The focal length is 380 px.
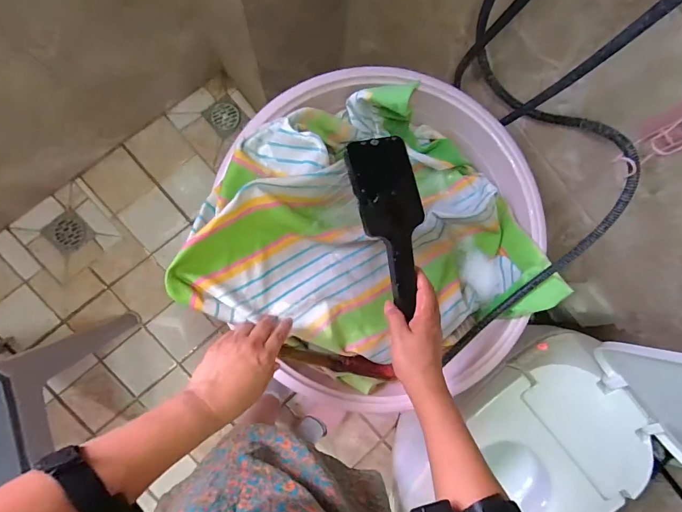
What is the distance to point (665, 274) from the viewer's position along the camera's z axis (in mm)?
611

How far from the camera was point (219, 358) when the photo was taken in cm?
43.3

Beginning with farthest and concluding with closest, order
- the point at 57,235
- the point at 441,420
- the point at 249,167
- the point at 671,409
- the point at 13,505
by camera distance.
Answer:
1. the point at 57,235
2. the point at 671,409
3. the point at 249,167
4. the point at 441,420
5. the point at 13,505

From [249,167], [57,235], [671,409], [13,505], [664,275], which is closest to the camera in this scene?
[13,505]

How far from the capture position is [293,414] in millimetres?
1157

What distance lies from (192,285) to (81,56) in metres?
0.68

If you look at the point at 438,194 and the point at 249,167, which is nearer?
the point at 249,167

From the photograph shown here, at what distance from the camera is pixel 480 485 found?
33.7 centimetres

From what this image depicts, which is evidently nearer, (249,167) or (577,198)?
(249,167)

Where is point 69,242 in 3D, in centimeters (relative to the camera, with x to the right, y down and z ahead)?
(-77.6, -3.8, 115.0)

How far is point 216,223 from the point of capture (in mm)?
494

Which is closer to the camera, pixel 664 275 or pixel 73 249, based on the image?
pixel 664 275

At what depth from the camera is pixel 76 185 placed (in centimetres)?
114.1

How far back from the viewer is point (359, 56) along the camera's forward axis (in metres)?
0.97

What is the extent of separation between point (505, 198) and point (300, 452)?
622 mm

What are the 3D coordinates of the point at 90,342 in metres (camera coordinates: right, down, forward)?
(-0.608, 0.211, 0.966)

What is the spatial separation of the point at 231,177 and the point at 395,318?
1.002 ft

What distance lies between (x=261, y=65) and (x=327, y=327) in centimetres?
58.3

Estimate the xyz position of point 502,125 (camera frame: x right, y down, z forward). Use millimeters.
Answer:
(270, -216, 617)

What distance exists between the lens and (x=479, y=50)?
0.57 meters

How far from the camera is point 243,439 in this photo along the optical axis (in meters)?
0.75

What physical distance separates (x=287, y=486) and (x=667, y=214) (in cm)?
70.8

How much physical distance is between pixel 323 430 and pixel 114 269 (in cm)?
77.9
